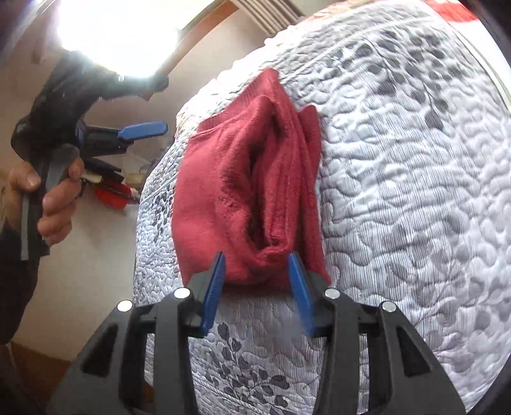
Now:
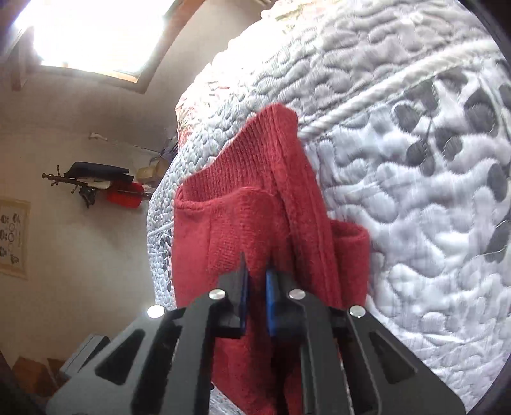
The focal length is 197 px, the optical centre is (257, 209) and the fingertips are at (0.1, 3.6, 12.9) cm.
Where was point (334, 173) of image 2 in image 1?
[299, 93]
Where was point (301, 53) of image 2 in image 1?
[287, 49]
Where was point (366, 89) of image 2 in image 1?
[314, 58]
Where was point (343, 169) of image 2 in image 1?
[303, 90]
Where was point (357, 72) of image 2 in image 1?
[311, 53]
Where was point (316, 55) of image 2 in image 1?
[294, 49]
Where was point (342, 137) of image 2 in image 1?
[302, 78]
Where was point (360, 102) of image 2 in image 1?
[310, 63]
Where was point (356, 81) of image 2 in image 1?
[310, 57]
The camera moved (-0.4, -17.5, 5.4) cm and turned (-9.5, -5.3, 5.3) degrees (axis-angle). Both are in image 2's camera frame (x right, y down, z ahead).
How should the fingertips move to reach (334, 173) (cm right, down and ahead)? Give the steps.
Match in image 1: (299, 93)
Lens distortion: too large to triangulate
Depth ≈ 15.0 cm
Right of the camera ≈ 6.3 cm
Down from the camera ≈ -2.9 cm
Offset = (right, down, depth) − fingertips = (6.3, -2.9, 15.0) − (0.1, 3.6, 12.9) = (6.2, -6.5, 2.1) cm
Between the fingers? no
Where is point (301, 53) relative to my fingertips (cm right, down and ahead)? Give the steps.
Match in image 1: (287, 49)
Lens distortion: too large to triangulate
Depth ≈ 15.8 cm
Right of the camera ≈ 4.8 cm
Down from the camera ≈ -16.9 cm
Offset = (right, down, depth) − fingertips = (4.8, -16.9, 15.8) − (0.1, 3.6, 12.9) = (4.7, -20.5, 2.9) cm
Between the fingers? no
